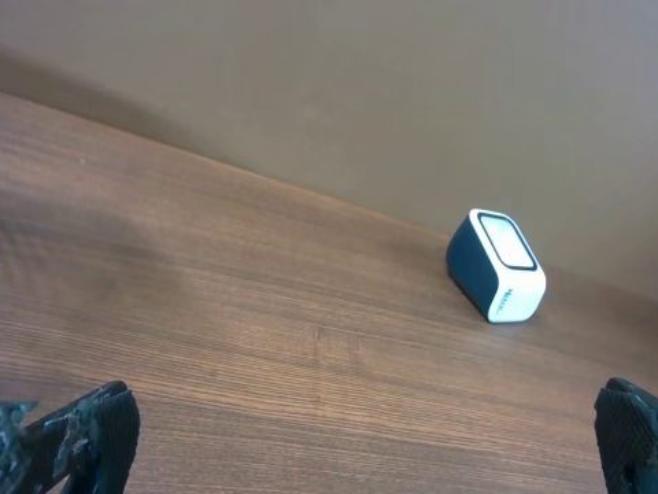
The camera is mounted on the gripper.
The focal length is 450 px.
(1) Tell me the distance between the camera and point (213, 41). Round it. Don't use digits.
Solution: fifty-three centimetres
(2) What distance is there between point (213, 41) and point (474, 271)? Round it. Don't use digits.
Solution: forty-one centimetres
(3) I'd like the distance from the camera to point (136, 345). Round it. Don't use digits.
Solution: thirty-one centimetres
(4) If I drew a straight line from point (480, 397) to point (21, 147), how long would it be? Round it. Don't use digits.
Solution: fifty centimetres
(5) Measure the straight-line distance from point (136, 345) to point (480, 404). Round it. Don't use digits.
Solution: twenty-eight centimetres
(6) Which one is deeper in the image, point (480, 404) or point (474, 271)?
Solution: point (474, 271)
(7) is the camera less than 100 centimetres away from point (21, 147)
(Y/N)
Solution: Y
(8) Estimate how far from the lens point (490, 143) is. Round it. Don't use digits.
Solution: sixty centimetres
